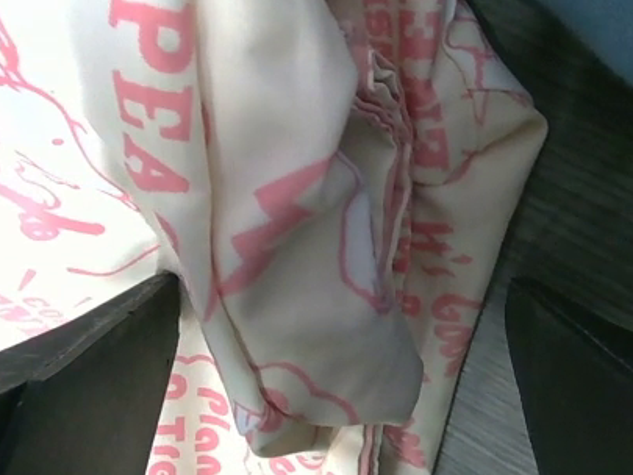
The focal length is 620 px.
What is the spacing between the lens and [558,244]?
138 millimetres

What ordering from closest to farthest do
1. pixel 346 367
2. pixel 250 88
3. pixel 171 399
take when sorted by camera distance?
pixel 250 88 → pixel 346 367 → pixel 171 399

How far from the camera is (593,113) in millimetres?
125

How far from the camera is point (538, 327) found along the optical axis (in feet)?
0.406

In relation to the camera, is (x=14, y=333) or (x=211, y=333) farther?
(x=14, y=333)

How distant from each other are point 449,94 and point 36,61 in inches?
2.88

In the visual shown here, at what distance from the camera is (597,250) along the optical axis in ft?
0.442

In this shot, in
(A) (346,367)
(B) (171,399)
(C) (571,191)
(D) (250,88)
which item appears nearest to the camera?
(D) (250,88)

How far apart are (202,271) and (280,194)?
0.63 inches

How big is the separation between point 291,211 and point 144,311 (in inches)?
2.33

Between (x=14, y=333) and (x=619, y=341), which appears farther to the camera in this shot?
(x=14, y=333)

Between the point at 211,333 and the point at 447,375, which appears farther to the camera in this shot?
the point at 447,375

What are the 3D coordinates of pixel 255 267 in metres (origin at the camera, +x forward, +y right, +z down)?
(0.087, -0.008, 0.004)

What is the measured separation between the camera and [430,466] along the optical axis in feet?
0.549

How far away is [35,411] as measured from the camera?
8.6 cm

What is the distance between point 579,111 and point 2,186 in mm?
119

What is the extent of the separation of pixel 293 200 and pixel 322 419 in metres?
0.041

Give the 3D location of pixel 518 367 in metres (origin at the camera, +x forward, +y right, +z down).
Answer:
(0.139, 0.046, 0.030)

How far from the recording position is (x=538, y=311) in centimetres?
12.3

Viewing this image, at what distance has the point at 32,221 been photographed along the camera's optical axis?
5.16 inches

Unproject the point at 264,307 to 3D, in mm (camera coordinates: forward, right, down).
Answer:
(89, -7, 10)

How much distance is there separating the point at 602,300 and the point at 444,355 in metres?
0.040

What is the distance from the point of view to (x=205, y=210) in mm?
83
